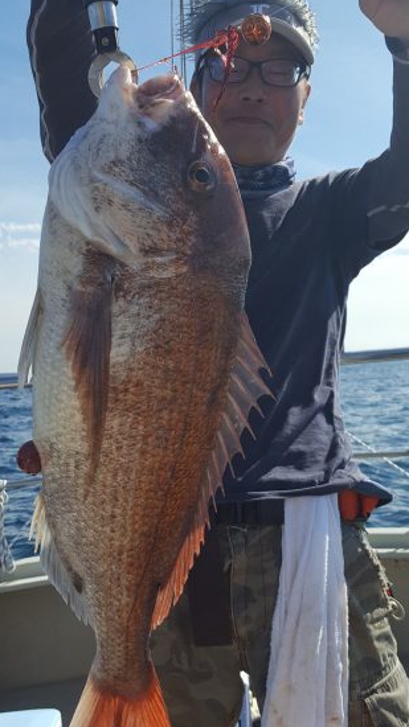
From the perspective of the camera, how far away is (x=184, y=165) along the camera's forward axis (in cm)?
156

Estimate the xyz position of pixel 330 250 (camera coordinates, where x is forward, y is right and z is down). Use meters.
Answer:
(2.03, 0.37, -0.33)

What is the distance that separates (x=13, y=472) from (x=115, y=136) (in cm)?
1138

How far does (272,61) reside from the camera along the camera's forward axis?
6.89 feet

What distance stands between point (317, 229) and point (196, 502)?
0.91m

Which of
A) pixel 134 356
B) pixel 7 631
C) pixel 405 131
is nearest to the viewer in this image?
pixel 134 356

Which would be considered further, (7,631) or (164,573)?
(7,631)

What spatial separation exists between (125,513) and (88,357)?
34cm

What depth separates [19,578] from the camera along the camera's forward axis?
4216 mm

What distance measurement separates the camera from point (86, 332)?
4.73 ft

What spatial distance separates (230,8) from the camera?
230 cm

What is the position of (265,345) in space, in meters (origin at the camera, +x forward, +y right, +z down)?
(1.92, 0.17, -0.05)

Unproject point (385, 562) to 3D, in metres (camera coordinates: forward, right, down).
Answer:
(4.25, 1.13, 1.24)

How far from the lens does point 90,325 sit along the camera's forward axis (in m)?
1.44

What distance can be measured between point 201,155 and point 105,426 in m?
0.64

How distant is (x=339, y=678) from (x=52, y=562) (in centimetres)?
77

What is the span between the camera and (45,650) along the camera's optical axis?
14.1 feet

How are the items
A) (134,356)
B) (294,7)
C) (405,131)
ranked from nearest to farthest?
(134,356) → (405,131) → (294,7)

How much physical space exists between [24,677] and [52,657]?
201mm

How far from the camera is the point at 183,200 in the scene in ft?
5.11

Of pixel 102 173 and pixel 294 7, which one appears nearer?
pixel 102 173

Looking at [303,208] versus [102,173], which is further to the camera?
[303,208]

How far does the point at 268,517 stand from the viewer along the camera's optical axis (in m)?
1.78
